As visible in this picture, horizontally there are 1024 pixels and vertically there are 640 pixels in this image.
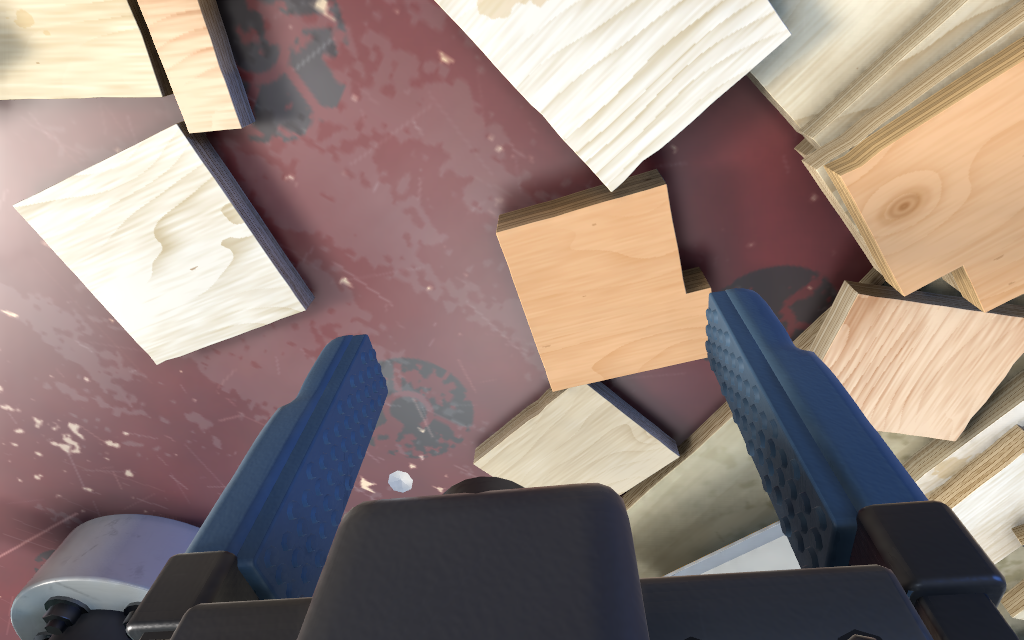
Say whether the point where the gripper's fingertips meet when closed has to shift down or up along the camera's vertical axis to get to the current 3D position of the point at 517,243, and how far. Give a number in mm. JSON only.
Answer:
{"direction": "up", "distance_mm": 36}

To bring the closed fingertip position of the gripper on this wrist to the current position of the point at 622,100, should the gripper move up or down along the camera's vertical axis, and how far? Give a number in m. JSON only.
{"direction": "up", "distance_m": 0.080}

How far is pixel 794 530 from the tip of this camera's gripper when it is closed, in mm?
64

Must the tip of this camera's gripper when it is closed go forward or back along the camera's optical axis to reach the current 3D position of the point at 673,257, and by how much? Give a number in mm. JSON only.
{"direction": "forward", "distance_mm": 90}

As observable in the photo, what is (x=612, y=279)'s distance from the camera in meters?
0.224

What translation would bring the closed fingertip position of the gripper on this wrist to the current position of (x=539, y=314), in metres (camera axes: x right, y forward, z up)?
(0.006, 0.107, 0.008)

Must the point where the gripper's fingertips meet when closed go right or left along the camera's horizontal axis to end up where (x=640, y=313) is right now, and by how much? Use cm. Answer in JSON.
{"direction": "right", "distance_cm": 4.9}

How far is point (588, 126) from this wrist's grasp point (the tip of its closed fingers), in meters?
0.098

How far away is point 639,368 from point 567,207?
8.2 centimetres

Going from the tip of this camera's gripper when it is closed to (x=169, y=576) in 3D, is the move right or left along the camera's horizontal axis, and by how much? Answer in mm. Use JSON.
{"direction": "left", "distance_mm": 53}

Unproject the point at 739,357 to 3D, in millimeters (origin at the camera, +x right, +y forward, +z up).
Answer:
(41, 99, -7)

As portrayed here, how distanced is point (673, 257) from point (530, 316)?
0.064m

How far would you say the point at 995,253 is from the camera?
0.182m

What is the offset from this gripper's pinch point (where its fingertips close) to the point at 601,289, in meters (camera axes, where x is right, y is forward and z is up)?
(0.031, 0.099, 0.018)

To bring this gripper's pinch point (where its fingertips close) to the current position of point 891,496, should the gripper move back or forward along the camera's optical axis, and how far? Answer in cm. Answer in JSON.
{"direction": "back", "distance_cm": 5.9}

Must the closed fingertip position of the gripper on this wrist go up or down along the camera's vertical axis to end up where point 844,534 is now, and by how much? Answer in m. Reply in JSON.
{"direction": "down", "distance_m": 0.021}

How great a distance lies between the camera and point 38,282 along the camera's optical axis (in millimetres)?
260

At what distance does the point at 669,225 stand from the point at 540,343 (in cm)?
7.4

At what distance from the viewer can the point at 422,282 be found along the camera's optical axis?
0.825 feet

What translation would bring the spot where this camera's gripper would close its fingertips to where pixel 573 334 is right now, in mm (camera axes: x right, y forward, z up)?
(21, 111, -1)
